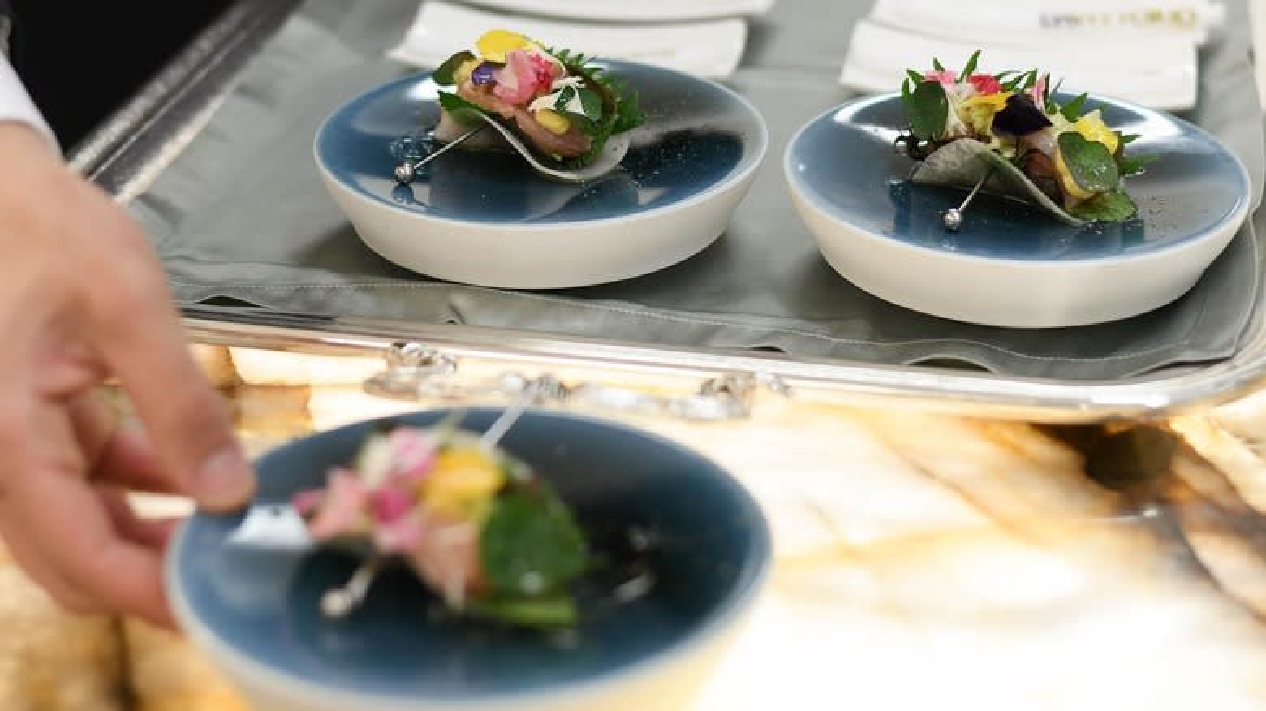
The longest measurement of the white bowl rim seen at <1013, 262> is around seventeen centimetres.
The estimated length of the folded white napkin seen at <1063, 62> is sixteen centimetres.
The longest side of the plated dish seen at <1011, 231> is approximately sixteen centimetres.
At its longest, the green herb leaf seen at <528, 611> measures roughly three centimetres.
Going straight from the plated dish seen at <1011, 231> to the folded white napkin seen at <1063, 62> covers twenty-three centimetres.
The distance between the lens and the garnish on dish seen at <456, 523> is sixty-two centimetres.
From one end to the other, the garnish on dish seen at <456, 523> is roughly seven centimetres.
Of the plated dish seen at <1011, 231> and the green herb leaf seen at <528, 611>, the camera is closer to the green herb leaf.
